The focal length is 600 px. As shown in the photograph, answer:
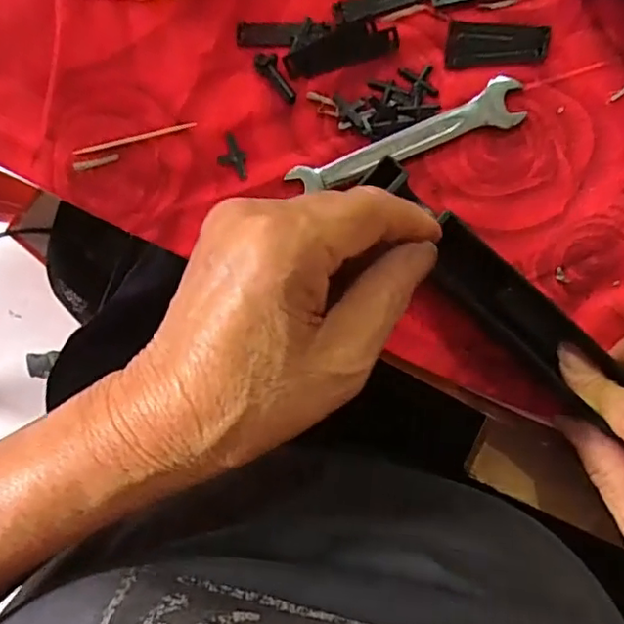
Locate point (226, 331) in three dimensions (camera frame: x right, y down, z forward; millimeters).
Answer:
(-27, 6, 190)

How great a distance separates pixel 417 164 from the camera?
288 mm

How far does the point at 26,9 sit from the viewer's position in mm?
293

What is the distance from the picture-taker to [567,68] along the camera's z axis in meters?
0.28

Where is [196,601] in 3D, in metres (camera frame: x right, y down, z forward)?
(-0.038, 0.095, 0.197)

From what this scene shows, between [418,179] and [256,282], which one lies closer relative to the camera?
[256,282]

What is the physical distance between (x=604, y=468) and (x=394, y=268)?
0.13 metres

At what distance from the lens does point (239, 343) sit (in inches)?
7.45

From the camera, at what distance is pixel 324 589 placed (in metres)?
0.22

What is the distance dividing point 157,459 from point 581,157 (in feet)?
0.75

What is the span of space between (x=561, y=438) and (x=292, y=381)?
0.504 ft

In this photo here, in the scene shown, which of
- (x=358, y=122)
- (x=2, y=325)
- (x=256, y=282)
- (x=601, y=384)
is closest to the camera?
(x=256, y=282)

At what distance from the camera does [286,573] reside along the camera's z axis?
223 millimetres

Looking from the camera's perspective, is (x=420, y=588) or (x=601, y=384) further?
(x=601, y=384)

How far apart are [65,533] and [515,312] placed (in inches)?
7.87

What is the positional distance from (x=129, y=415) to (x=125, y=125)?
0.16m

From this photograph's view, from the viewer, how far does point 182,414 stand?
19.3 cm

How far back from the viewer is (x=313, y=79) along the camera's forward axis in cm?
28.6

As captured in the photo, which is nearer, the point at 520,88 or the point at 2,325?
the point at 520,88

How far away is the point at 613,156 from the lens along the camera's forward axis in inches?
11.01

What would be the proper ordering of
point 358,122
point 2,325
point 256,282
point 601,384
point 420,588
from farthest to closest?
point 2,325, point 358,122, point 601,384, point 420,588, point 256,282

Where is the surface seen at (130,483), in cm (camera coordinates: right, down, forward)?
(-6.0, 5.6, 19.7)

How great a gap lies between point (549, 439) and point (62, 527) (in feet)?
0.70
